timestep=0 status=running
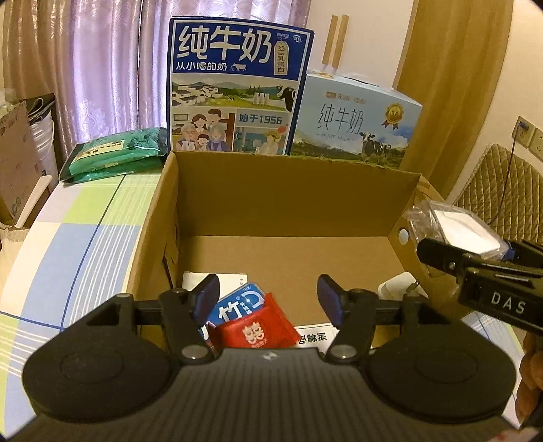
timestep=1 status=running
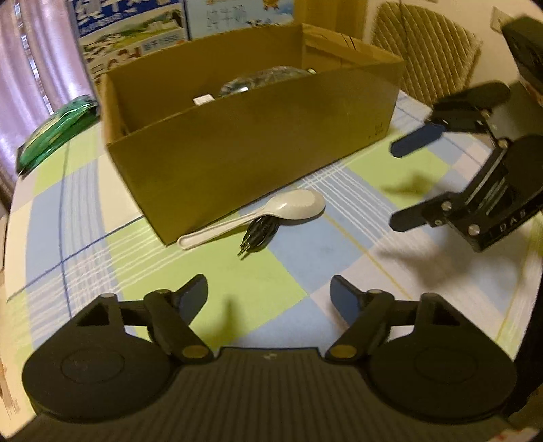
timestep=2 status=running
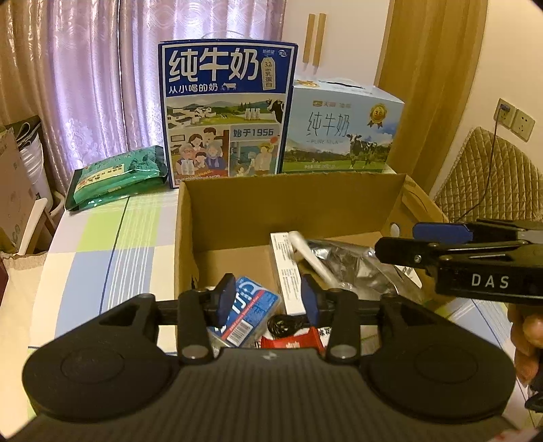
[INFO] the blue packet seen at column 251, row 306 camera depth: 25.2 cm
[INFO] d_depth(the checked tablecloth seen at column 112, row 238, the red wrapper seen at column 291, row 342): 14.2 cm
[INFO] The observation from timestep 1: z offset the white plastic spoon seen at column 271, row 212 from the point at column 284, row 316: 4.2 cm
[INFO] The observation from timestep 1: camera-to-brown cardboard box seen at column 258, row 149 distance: 21.8 cm
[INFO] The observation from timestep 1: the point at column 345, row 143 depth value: 28.9 cm
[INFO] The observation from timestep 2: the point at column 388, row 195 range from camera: 37.5 cm
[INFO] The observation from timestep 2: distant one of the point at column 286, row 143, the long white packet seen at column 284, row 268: the point at column 286, row 143
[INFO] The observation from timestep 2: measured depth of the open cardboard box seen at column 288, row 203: 34.2 cm
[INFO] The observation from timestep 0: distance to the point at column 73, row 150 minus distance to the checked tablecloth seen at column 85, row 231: 11.0 cm
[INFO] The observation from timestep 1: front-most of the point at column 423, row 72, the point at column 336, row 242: the point at column 336, row 242
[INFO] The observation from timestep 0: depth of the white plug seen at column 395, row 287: 28.2 cm
